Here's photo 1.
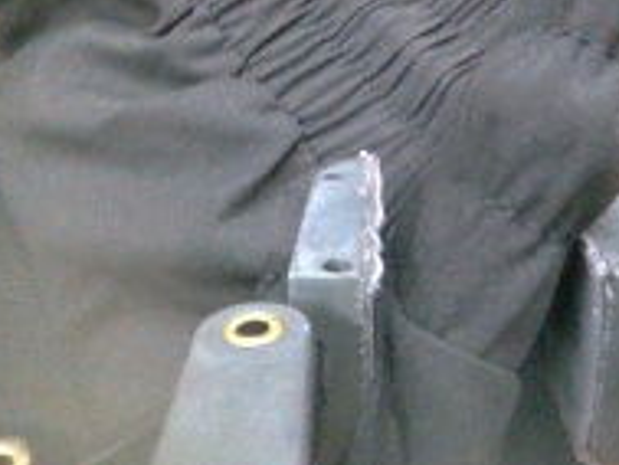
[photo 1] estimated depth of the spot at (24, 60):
0.178 metres.
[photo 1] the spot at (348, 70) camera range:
0.160 metres.
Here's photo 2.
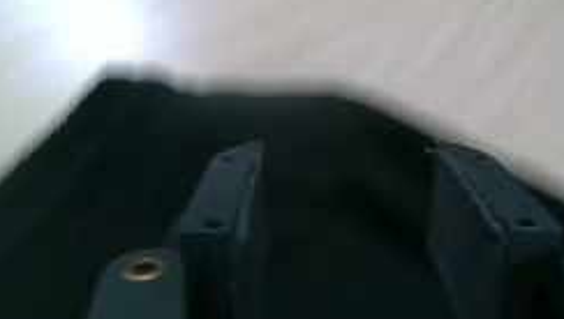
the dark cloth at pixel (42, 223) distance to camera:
0.226 metres.
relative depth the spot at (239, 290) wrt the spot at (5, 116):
-0.184 metres.
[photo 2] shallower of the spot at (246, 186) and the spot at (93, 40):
The spot at (246, 186).
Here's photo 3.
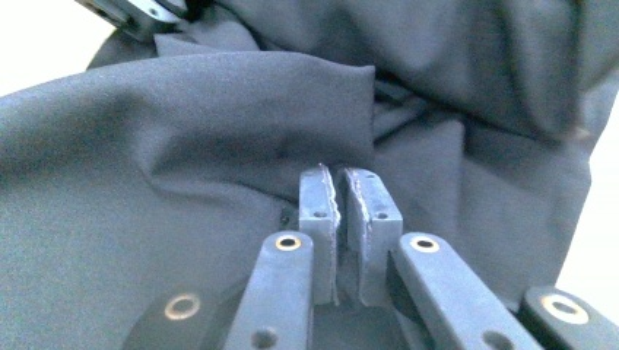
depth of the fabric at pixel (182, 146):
0.104 metres.
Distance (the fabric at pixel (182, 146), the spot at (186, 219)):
0.026 metres.
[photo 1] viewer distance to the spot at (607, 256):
0.076 metres.
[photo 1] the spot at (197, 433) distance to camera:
0.059 metres.
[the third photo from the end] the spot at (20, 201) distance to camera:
0.165 metres.
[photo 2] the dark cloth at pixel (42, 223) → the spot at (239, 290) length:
0.179 metres.
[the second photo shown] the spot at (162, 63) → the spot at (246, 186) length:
0.226 metres.
